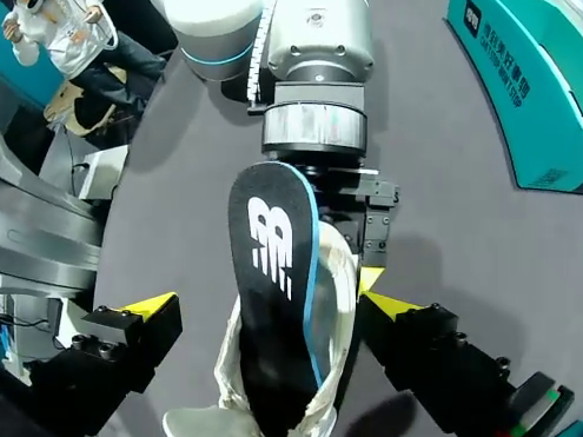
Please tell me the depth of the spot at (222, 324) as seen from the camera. Approximately 25.8 centimeters.
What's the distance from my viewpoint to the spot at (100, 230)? The camera is 62.1 centimeters from the spot at (100, 230).
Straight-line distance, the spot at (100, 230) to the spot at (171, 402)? My estimate is 62.2 centimeters.
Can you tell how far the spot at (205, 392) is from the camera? Roughly 23.6 centimeters.
